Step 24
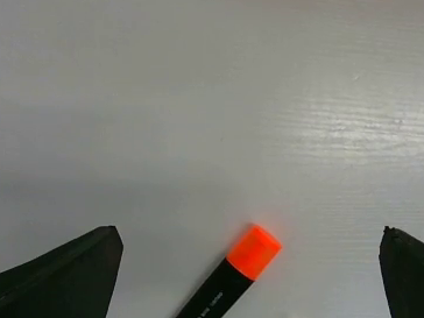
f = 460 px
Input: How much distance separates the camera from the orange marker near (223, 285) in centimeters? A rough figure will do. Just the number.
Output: 32
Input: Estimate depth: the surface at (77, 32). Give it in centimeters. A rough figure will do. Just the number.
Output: 33
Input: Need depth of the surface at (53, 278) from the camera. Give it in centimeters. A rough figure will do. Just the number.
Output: 11
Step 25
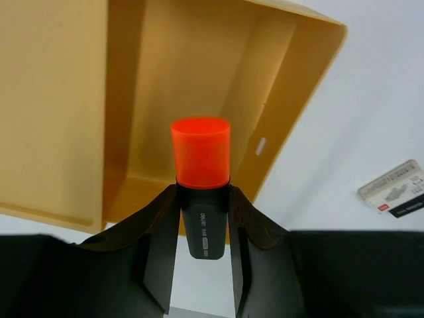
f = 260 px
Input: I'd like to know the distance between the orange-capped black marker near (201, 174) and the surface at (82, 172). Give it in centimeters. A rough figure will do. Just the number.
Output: 9
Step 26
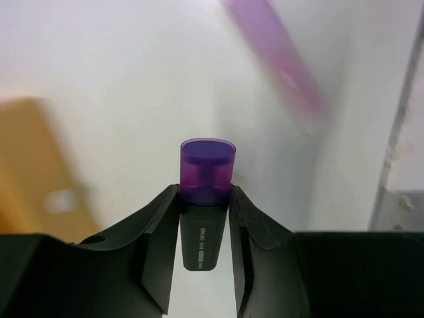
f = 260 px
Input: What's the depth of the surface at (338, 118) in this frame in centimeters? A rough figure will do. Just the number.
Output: 20
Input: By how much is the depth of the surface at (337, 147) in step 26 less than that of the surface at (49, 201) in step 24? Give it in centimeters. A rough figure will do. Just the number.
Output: 12
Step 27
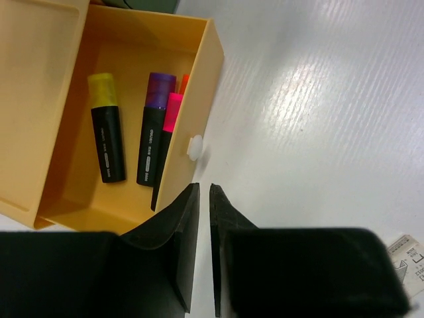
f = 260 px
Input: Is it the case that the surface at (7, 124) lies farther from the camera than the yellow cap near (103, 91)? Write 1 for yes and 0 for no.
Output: 0
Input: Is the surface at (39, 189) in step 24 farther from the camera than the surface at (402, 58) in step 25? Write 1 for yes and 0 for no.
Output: 1
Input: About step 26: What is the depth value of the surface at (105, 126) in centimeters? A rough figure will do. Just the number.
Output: 24
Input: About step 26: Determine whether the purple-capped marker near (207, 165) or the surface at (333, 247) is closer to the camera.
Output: surface at (333, 247)
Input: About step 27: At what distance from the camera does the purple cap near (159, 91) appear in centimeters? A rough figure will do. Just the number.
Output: 24
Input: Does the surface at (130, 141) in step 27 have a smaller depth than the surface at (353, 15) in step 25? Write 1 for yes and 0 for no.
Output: 0
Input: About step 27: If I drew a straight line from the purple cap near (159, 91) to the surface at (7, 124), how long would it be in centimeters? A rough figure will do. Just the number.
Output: 13
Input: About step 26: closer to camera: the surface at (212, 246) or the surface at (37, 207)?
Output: surface at (212, 246)
